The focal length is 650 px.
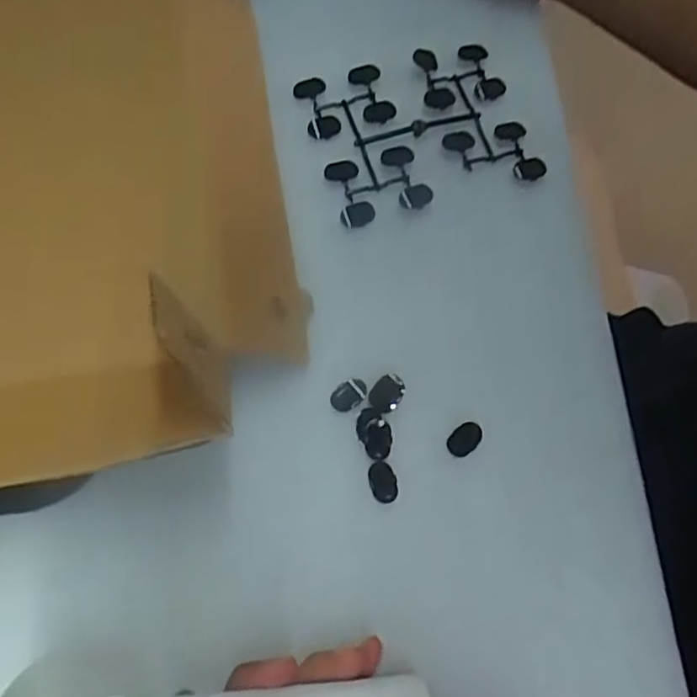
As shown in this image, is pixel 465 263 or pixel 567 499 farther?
pixel 465 263

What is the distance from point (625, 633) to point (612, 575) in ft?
0.09

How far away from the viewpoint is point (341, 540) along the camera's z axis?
30.8 cm

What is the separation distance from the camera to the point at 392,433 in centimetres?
32.3

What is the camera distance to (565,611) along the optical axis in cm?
31.0

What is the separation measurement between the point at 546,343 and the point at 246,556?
18.8 cm

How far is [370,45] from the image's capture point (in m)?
0.46

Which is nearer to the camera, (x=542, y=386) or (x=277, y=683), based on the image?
(x=277, y=683)

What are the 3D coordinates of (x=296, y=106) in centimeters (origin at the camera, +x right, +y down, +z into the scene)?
(-3.0, -14.2, 38.2)

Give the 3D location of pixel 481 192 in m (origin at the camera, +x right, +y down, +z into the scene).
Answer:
(0.075, -0.089, 0.371)

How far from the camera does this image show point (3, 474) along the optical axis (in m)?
0.25

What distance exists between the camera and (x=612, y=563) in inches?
12.45

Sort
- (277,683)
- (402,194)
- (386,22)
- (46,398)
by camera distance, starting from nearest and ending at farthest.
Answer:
(277,683), (46,398), (402,194), (386,22)

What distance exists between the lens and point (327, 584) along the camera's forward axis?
0.30 m

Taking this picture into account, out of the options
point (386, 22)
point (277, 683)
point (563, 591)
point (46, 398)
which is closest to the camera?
point (277, 683)

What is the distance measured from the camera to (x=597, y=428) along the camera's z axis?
33.2cm

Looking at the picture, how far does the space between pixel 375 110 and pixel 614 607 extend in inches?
11.50

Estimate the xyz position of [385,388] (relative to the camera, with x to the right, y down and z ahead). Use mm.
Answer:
(19, 20, 328)

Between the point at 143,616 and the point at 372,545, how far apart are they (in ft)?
0.35

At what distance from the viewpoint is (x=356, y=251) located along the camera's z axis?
1.171 feet

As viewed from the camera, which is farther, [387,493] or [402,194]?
[402,194]

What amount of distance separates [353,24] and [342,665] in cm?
38.2

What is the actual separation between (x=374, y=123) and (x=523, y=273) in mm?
121
